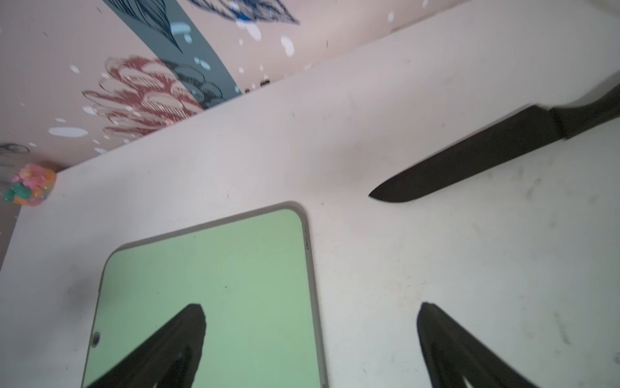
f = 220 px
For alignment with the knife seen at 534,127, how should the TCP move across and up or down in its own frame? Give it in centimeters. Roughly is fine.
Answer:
right: 23 and up: 4
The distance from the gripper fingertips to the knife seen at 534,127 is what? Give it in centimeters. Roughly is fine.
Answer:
29
